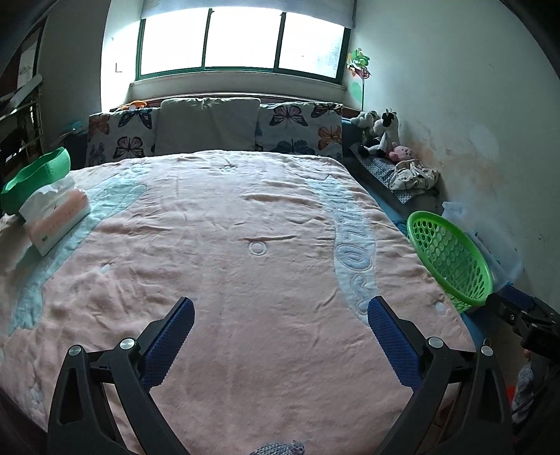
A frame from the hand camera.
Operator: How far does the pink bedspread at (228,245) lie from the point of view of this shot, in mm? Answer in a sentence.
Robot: The pink bedspread at (228,245) lies at roughly 295 mm from the camera.
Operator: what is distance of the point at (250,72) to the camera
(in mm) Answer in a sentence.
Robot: The camera is separated from the point at (250,72) by 1472 mm.
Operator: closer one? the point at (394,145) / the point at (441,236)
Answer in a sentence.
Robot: The nearer to the camera, of the point at (394,145) and the point at (441,236), is the point at (441,236).
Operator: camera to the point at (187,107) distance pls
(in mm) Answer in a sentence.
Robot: The point at (187,107) lies at roughly 952 mm from the camera.
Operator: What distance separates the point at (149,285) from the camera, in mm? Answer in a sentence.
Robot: From the viewpoint of this photo, the point at (149,285) is 225 mm away.
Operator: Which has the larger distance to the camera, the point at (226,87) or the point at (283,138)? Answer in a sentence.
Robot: Of the point at (226,87) and the point at (283,138), the one sitting further away is the point at (226,87).
